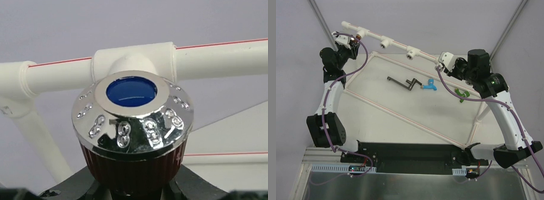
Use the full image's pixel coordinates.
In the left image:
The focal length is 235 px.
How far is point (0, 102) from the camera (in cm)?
20.7
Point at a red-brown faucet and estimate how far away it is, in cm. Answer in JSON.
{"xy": [132, 124], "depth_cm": 7.4}
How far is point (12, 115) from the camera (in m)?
0.221
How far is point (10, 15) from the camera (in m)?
0.326
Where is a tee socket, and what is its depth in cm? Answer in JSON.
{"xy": [134, 64], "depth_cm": 15.6}
